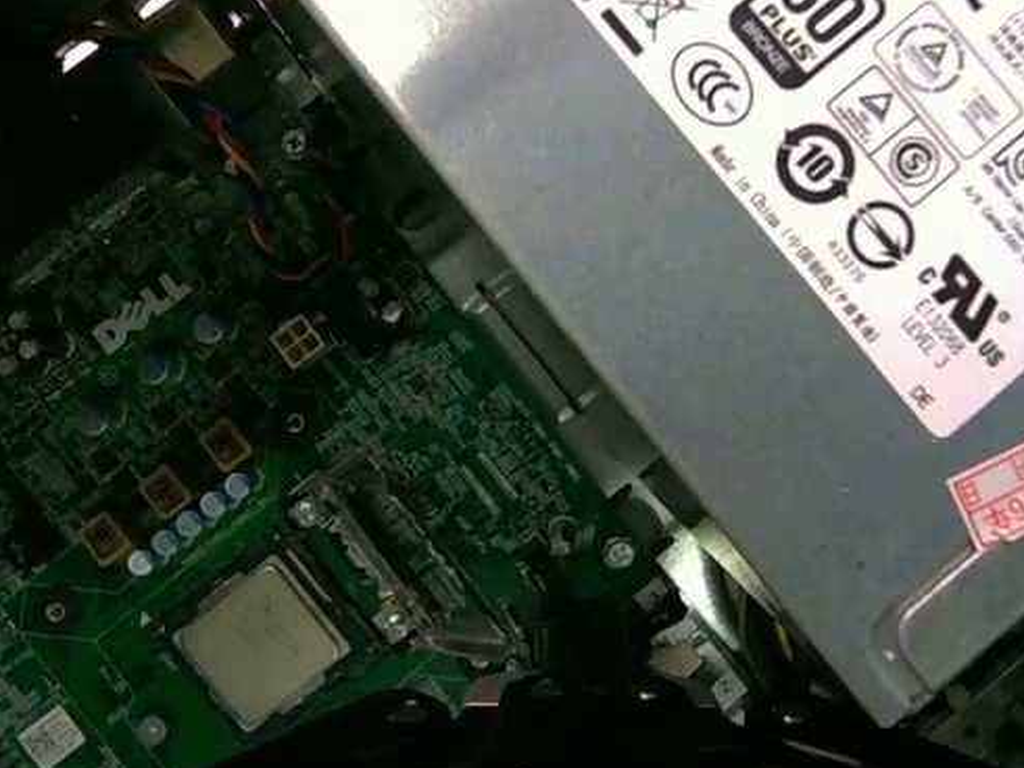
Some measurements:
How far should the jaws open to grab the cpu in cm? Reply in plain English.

Probably around 3.3cm.

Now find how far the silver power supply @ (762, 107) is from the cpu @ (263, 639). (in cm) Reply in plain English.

Looks like 18.3cm.

